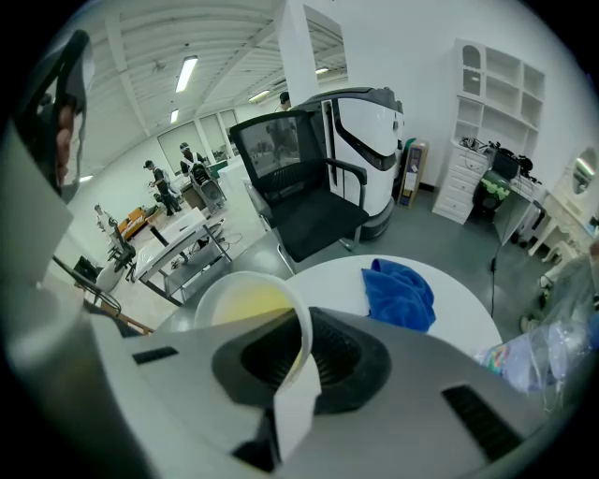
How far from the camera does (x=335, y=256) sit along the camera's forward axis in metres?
1.075

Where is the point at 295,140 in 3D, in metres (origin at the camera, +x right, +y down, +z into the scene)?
(-0.065, -0.574, 0.730)

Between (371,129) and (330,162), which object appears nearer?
(371,129)

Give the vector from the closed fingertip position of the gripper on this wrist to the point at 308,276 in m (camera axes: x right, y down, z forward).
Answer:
(0.011, 0.021, 0.160)

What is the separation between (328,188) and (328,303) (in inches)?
35.18

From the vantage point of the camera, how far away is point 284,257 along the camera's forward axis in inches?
47.29

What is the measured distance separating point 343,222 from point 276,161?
1.655 feet

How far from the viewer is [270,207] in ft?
2.821

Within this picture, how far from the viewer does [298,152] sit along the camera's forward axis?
0.759m

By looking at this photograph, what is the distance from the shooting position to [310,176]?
859 millimetres

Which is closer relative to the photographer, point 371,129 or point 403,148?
point 371,129

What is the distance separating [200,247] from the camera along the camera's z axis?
173.6cm

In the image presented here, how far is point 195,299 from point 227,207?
2.044 metres

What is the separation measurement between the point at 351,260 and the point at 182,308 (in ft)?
5.085

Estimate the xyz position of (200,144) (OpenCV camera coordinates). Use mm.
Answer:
(-4050, -3599, 4049)

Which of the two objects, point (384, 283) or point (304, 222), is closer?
point (384, 283)

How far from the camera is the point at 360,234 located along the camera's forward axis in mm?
1064

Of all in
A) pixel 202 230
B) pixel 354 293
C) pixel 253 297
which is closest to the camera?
pixel 253 297

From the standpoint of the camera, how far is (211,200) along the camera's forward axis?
2288mm

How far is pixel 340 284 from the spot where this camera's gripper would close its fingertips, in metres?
0.155

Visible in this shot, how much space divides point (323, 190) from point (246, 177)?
92.0 centimetres

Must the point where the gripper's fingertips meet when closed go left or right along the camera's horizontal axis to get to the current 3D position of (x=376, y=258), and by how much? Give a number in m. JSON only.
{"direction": "right", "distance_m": 0.139}

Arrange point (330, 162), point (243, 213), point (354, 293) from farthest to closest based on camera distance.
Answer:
1. point (243, 213)
2. point (330, 162)
3. point (354, 293)

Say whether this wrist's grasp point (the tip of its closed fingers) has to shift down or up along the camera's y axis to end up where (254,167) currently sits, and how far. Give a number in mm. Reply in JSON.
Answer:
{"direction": "up", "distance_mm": 428}

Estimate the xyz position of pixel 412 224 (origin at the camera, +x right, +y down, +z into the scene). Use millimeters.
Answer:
(1009, -126, 1156)

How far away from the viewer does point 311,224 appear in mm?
716

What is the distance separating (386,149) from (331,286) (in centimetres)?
87.9
